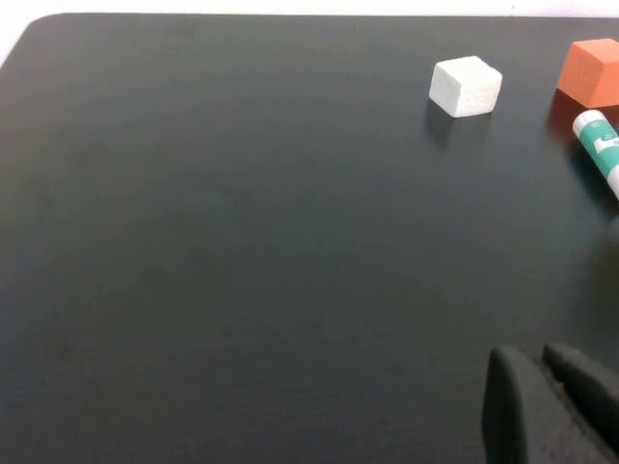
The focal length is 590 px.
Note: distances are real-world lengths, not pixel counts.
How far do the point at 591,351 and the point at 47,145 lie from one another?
0.322 m

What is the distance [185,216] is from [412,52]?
11.63 inches

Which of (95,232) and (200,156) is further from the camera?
(200,156)

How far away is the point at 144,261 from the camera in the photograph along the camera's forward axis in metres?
0.287

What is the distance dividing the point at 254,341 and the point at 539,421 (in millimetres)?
176

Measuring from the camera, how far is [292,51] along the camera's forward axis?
1.656 ft

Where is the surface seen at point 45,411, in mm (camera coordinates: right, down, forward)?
(-98, 64, 220)

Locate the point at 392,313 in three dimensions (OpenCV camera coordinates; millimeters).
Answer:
(37, 35, 268)

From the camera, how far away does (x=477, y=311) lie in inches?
10.71

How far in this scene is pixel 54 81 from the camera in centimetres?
43.5

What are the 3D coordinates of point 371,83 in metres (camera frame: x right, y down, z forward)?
(0.047, -0.121, 0.462)

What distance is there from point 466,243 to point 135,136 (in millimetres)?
217

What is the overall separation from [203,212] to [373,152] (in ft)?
0.403

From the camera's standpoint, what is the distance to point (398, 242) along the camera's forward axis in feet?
1.016

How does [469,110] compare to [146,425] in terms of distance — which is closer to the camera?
[146,425]

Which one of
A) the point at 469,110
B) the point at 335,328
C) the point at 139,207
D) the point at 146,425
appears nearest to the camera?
the point at 146,425

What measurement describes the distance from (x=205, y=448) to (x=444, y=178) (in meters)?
0.221

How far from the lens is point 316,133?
39.5cm

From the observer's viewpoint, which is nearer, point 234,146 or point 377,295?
point 377,295

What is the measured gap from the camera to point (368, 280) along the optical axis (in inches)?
11.20

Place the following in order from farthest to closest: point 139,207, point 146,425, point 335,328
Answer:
point 139,207 > point 335,328 > point 146,425

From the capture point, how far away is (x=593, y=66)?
0.438 meters

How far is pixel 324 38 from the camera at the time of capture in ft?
1.749
